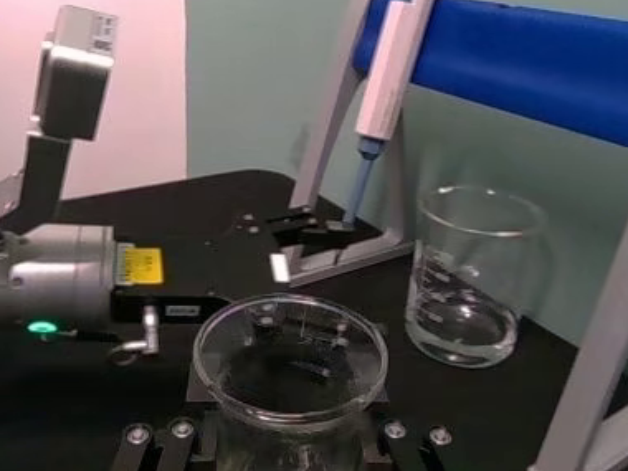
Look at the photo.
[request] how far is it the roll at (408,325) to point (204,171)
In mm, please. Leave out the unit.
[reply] not visible
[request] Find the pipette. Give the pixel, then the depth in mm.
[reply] (382,93), 489 mm
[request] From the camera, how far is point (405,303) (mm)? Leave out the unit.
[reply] 599
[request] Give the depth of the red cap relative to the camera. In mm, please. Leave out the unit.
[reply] not visible
